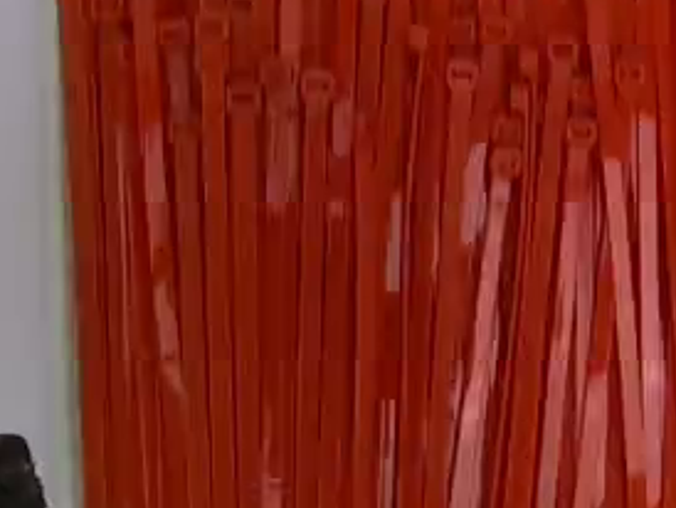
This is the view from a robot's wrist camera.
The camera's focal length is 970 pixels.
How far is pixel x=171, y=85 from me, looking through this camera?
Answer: 278 mm.
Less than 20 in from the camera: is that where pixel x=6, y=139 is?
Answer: Yep.
